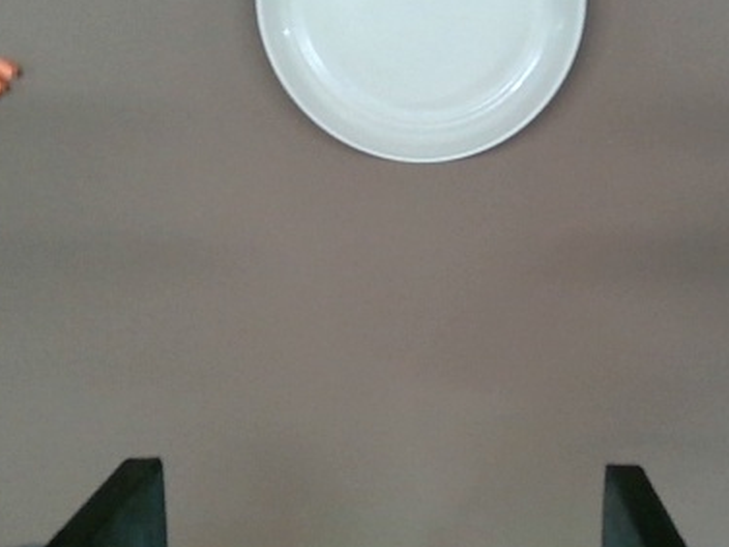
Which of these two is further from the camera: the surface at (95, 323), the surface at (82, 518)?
the surface at (95, 323)
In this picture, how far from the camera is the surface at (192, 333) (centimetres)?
59.1 centimetres
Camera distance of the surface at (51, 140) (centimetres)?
53.8 centimetres
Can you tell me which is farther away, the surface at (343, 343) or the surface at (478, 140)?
the surface at (343, 343)
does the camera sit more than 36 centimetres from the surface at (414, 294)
yes
